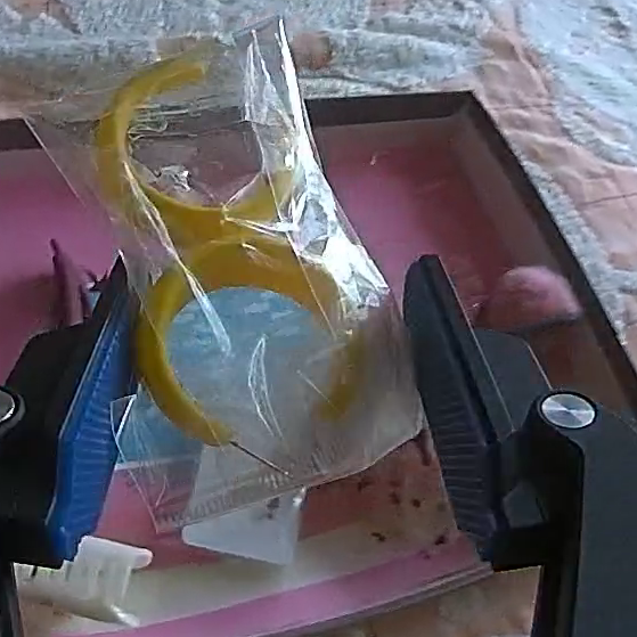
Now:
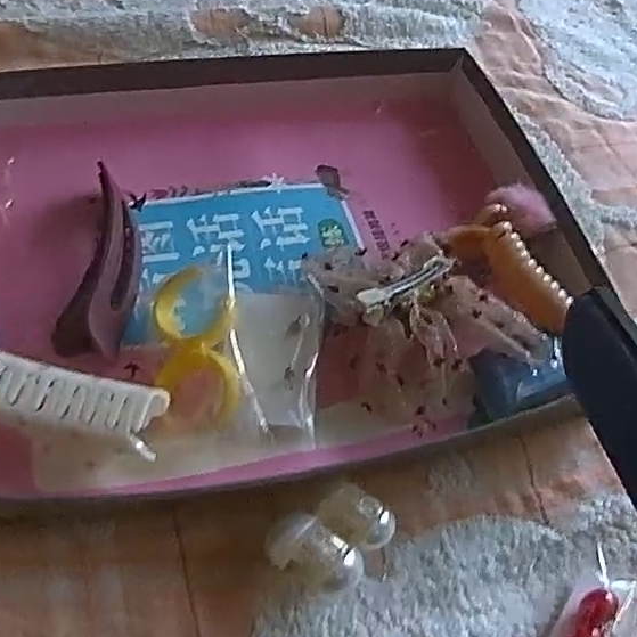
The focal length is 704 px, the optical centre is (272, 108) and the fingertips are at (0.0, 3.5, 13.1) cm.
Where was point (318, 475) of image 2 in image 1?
[323, 629]
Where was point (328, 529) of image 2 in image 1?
out of view
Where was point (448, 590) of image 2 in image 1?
out of view
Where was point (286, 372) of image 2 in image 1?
[281, 496]
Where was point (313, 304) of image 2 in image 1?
[308, 409]
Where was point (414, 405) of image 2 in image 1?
[431, 533]
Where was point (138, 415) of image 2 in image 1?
[120, 583]
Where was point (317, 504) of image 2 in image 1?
out of view
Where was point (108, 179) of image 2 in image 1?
[62, 257]
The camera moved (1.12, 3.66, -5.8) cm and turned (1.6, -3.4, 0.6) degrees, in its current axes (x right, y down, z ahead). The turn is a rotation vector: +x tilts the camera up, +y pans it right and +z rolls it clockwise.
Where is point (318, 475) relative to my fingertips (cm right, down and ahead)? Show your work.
Match in image 1: (323, 629)
Lens distortion: too large to triangulate
Depth by eye: about 22.6 cm
Right of the camera: about 1.6 cm
Down from the camera: about 13.1 cm
From the fingertips = (right, down, depth) - fingertips = (1.6, 13.1, 22.6) - (0.0, 3.5, 13.1) = (1.6, 9.6, 9.5) cm
Is that point where the fingertips would close? no
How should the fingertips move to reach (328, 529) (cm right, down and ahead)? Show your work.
Match in image 1: out of view, so can't triangulate
Depth by eye: about 22.0 cm
Right of the camera: about 2.0 cm
Down from the camera: about 15.2 cm
From the fingertips = (right, down, depth) - fingertips = (2.0, 15.2, 22.0) - (0.0, 3.5, 13.1) = (2.0, 11.7, 8.9) cm
Is that point where the fingertips would close? no
